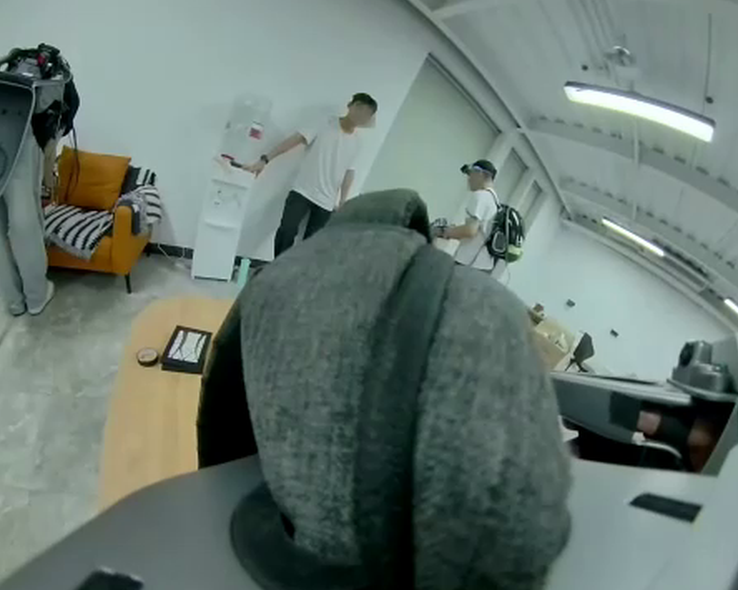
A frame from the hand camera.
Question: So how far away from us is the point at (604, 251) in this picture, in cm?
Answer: ~369.9 cm.

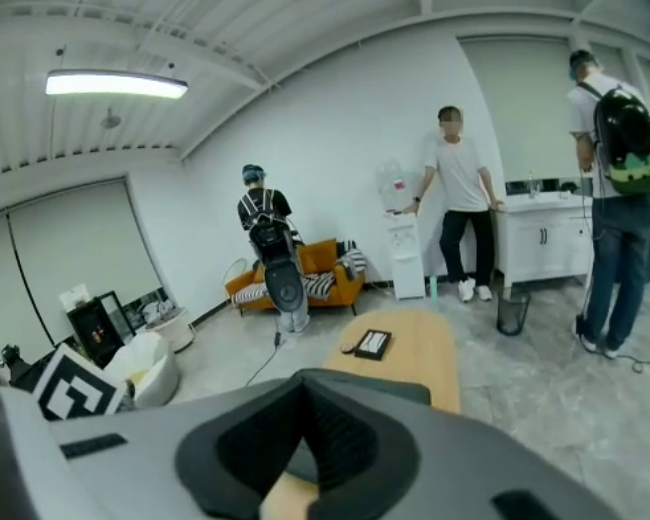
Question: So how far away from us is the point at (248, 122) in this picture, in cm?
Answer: ~217.6 cm.

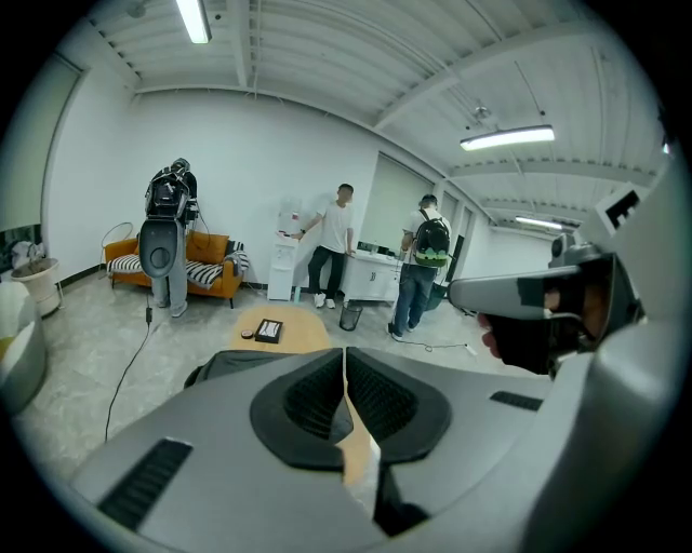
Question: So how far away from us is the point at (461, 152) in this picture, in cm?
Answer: ~192.0 cm.

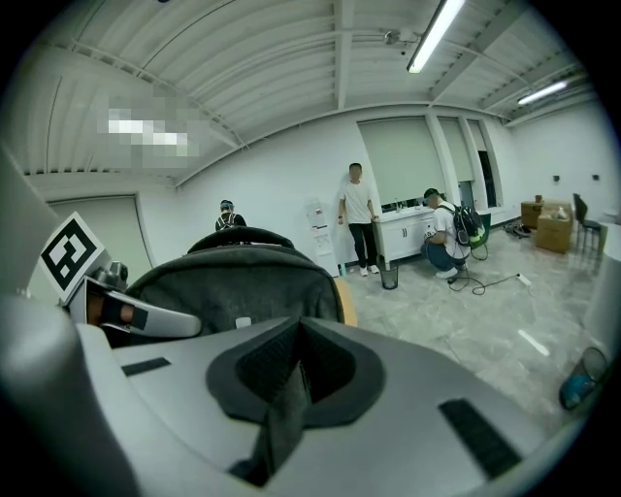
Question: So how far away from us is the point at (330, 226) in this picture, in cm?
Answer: ~233.1 cm.

